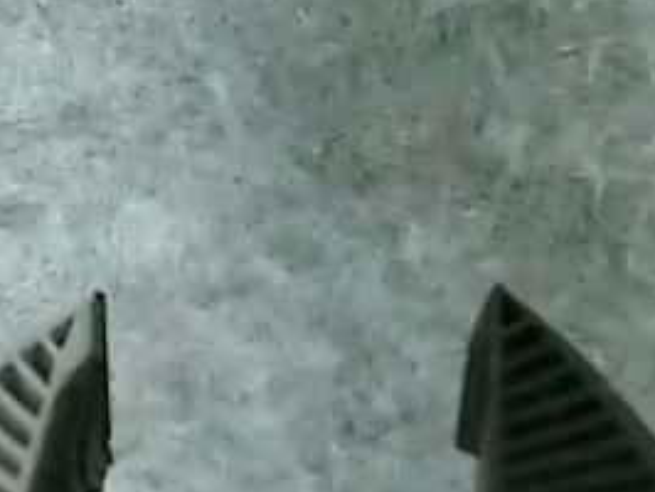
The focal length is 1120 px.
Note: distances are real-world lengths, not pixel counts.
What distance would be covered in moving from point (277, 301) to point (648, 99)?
0.224 ft

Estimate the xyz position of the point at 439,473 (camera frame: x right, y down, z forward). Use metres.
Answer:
(0.018, 0.037, 0.189)

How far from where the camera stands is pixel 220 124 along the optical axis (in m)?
0.180

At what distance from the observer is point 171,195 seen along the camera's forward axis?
0.180 metres

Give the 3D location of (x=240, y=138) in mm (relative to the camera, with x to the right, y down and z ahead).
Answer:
(-14, -17, 181)

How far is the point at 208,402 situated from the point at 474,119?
63 mm

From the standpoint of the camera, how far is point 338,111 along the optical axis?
7.16 inches

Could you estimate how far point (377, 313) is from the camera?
185 mm

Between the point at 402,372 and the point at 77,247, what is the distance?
5.7 cm

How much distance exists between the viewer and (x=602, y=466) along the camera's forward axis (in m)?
0.103

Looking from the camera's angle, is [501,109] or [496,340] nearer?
[496,340]

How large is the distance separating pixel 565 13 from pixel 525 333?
3.11 inches

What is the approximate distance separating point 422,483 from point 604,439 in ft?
0.281

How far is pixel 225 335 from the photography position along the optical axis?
18.3 centimetres

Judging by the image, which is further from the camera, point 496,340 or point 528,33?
point 528,33

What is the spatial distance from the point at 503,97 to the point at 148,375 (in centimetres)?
7.3

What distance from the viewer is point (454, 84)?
0.183m

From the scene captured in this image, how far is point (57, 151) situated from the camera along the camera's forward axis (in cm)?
17.8

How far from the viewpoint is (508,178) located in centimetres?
18.6

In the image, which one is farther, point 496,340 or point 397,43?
point 397,43

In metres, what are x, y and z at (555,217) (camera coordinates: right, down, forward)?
(0.037, -0.005, 0.187)
